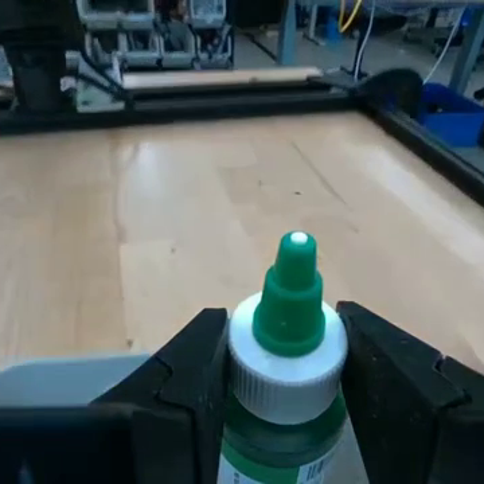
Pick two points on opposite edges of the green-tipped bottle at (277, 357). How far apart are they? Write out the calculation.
Physical span ≈ 2.2 cm
Endpoints: (231, 355), (344, 362)
Apparent span = √((344 − 231)² + (362 − 355)²) = 113 px
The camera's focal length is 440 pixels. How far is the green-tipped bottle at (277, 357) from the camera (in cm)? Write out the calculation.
Depth = focal length × physical span / apparent span = 440 × 2.2 / 113 = 8.6 cm
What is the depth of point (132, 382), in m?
0.066
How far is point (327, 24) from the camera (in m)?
3.830
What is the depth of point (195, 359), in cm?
7.4
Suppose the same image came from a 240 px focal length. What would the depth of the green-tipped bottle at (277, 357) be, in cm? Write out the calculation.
Depth = focal length × physical span / apparent span = 240 × 2.2 / 113 = 4.7 cm
